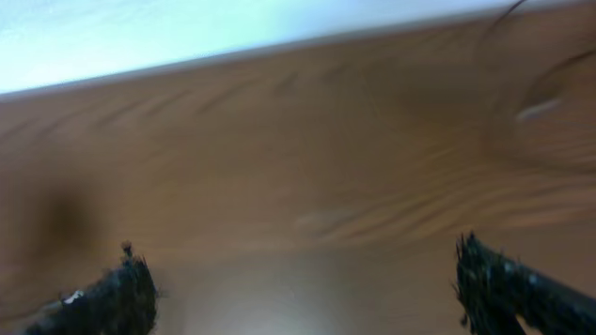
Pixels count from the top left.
- sensor-to-spot at pixel [468, 228] distance (inches): 16.4
- d(the spot at pixel [261, 322], the spot at pixel [354, 21]) (inches): 19.3
- sensor-to-spot at pixel [354, 21] distance (inches): 19.8
- the spot at pixel [150, 12]-to-spot at pixel [149, 159] depth gap (inches): 2.9
- the spot at pixel [379, 107] range from camera (inches): 18.8
- range to the spot at pixel [436, 213] (inches): 16.8
- range to the spot at pixel [261, 322] (inches): 16.8
